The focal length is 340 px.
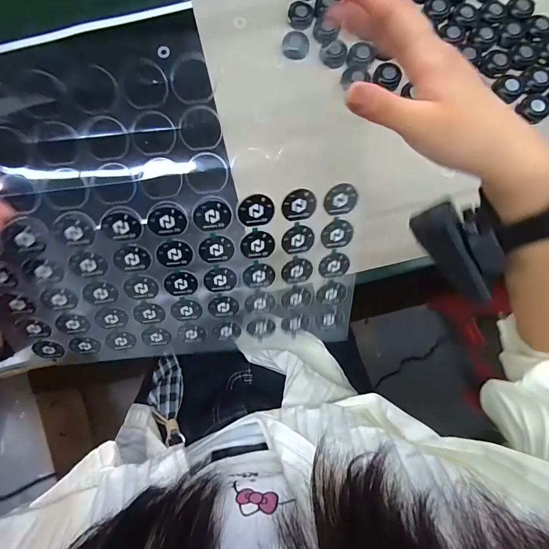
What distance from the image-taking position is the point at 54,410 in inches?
28.76

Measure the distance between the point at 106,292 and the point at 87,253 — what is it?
0.038 meters

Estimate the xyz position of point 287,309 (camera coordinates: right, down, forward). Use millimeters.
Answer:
(9, 28, 282)

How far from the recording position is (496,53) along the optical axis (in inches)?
14.91

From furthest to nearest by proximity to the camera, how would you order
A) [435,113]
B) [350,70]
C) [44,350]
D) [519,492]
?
[350,70], [44,350], [519,492], [435,113]

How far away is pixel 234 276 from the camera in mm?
254

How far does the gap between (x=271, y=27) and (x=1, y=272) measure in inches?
14.99

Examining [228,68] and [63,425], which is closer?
[228,68]

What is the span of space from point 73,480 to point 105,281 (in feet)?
0.648

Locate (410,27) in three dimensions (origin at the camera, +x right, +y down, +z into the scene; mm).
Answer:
(73, -134, 181)

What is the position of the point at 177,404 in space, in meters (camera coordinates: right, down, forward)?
(-0.117, 0.153, 0.408)

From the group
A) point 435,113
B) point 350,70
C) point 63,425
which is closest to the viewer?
point 435,113

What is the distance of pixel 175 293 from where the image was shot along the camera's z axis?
0.830ft

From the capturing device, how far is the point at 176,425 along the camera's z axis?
0.391 metres

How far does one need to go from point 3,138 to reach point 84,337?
0.513ft

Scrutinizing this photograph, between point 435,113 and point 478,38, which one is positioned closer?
point 435,113

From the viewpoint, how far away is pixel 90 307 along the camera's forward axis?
24.8 cm

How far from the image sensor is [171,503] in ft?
0.672

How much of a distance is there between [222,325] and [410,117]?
7.81 inches

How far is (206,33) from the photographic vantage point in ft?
1.224

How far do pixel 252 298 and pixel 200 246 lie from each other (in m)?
0.064

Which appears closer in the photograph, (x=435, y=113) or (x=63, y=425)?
(x=435, y=113)

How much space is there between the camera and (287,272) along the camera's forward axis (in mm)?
260
